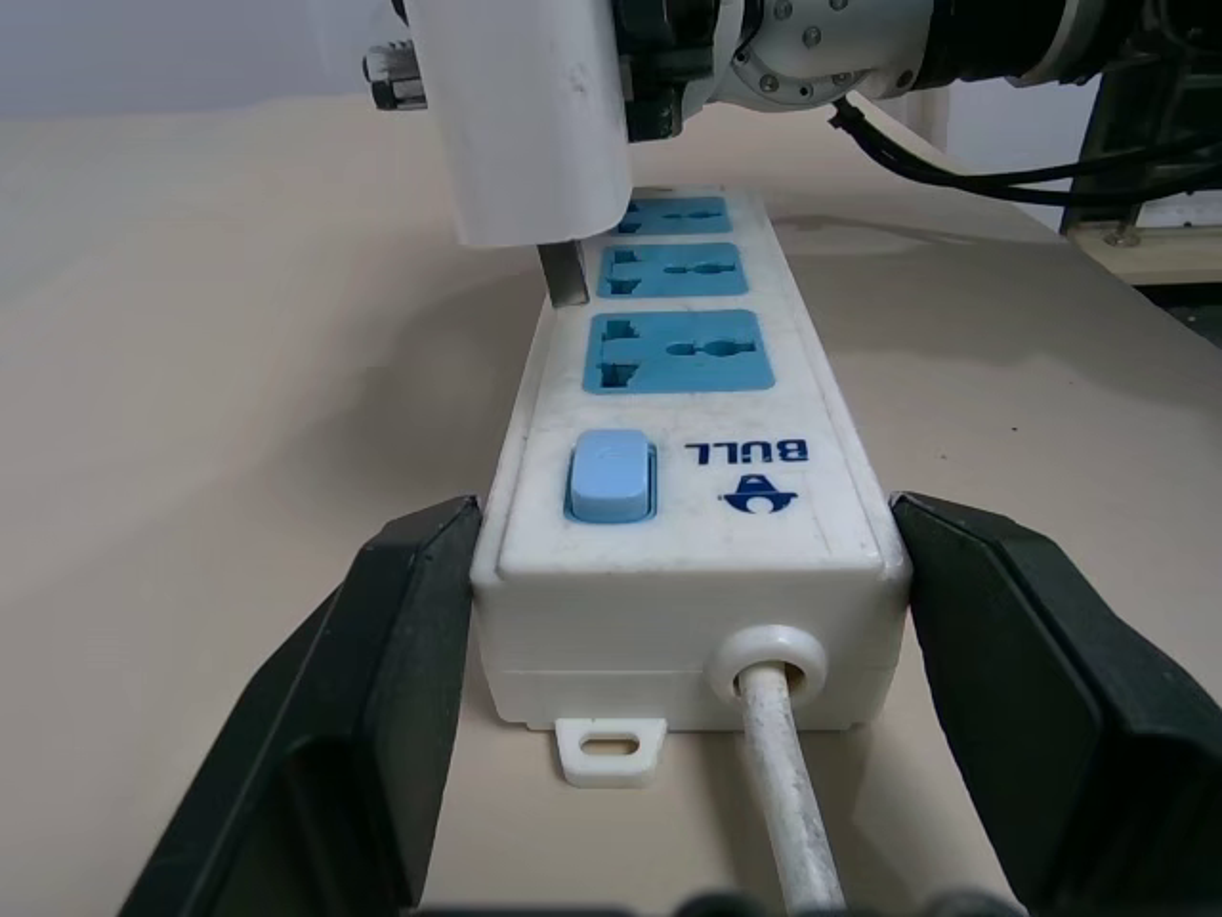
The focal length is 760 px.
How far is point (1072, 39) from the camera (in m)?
0.230
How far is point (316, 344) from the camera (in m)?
0.227
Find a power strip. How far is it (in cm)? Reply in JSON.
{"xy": [690, 530], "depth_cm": 9.8}
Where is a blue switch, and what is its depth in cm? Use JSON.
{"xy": [613, 459], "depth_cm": 10.4}
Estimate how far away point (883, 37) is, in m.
0.219
